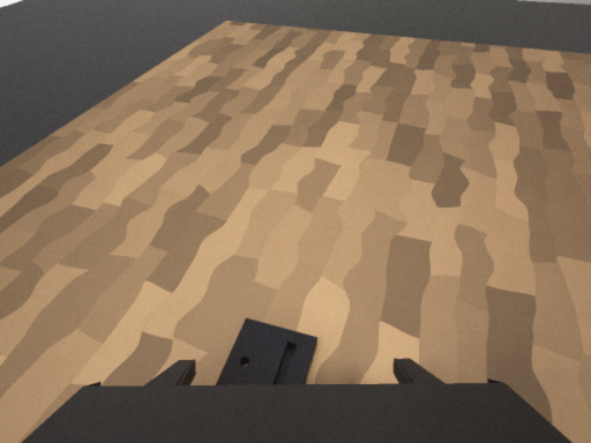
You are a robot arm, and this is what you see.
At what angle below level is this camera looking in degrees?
45
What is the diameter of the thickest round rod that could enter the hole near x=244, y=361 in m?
0.007
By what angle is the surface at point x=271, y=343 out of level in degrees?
0
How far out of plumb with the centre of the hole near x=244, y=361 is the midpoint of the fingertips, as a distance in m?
0.058
